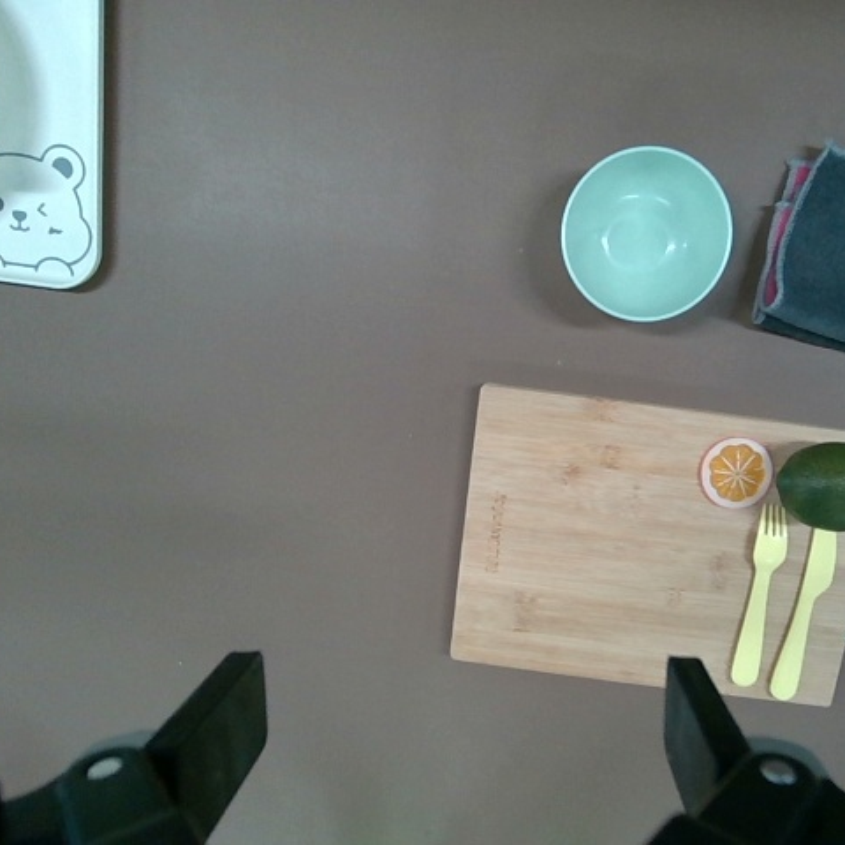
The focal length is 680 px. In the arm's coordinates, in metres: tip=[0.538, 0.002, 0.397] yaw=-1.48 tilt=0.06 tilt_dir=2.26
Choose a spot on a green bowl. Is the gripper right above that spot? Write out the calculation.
Green bowl: at (646, 215)
Where the gripper would land: (520, 429)
Gap right in the image ≈ 0.097 m
Gap up in the image ≈ 0.163 m
Image right, in the arm's axes = (cos(yaw), sin(yaw)) = (cos(-1.48), sin(-1.48)) = (0.091, -0.996)
Image up, in the arm's axes = (-sin(yaw), cos(yaw)) = (0.996, 0.091)
Move = gap right × image right + gap up × image up = 0.097 × (0.091, -0.996) + 0.163 × (0.996, 0.091) = (0.171, -0.082) m
New position = tip + move = (0.538, 0.002) + (0.171, -0.082) = (0.709, -0.080) m
Distance to move = √(0.171² + (-0.082)²) = 0.190 m
Lined up (within 0.02 m)? 0.190 ≥ 0.02, so no
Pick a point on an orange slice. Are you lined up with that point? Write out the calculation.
Orange slice: at (736, 470)
Where the gripper would land: (520, 429)
Gap right in the image ≈ 0.172 m
Gap up in the image ≈ -0.034 m
Image right, in the arm's axes = (cos(yaw), sin(yaw)) = (cos(-1.48), sin(-1.48)) = (0.091, -0.996)
Image up, in the arm's axes = (-sin(yaw), cos(yaw)) = (0.996, 0.091)
Move = gap right × image right + gap up × image up = 0.172 × (0.091, -0.996) + (-0.034) × (0.996, 0.091) = (-0.018, -0.174) m
New position = tip + move = (0.538, 0.002) + (-0.018, -0.174) = (0.520, -0.172) m
Distance to move = √((-0.018)² + (-0.174)²) = 0.175 m
Lined up (within 0.02 m)? 0.175 ≥ 0.02, so no
